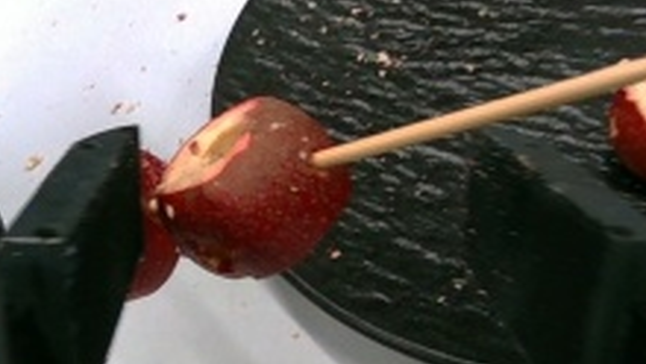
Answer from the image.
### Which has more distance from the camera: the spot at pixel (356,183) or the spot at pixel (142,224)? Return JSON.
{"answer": "spot at pixel (356,183)"}

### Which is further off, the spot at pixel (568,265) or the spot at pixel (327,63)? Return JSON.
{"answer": "spot at pixel (327,63)"}

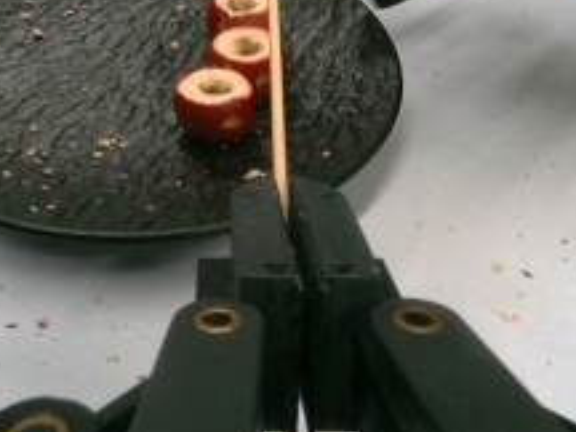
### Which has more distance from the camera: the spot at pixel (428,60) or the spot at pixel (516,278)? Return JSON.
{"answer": "spot at pixel (428,60)"}

